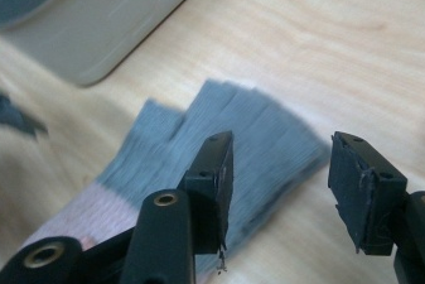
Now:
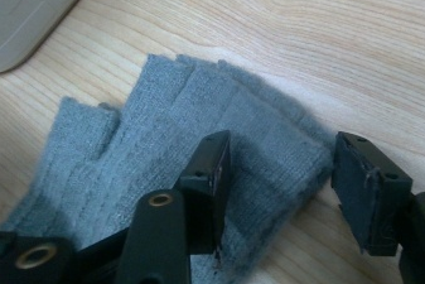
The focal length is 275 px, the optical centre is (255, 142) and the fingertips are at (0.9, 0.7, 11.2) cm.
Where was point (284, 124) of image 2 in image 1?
[296, 128]
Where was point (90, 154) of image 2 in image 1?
[164, 137]
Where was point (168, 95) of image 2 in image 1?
[219, 105]
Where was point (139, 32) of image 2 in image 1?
[190, 64]
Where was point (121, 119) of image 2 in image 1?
[187, 117]
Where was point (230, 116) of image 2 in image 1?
[259, 122]
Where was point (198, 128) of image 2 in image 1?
[238, 127]
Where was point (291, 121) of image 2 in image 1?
[301, 127]
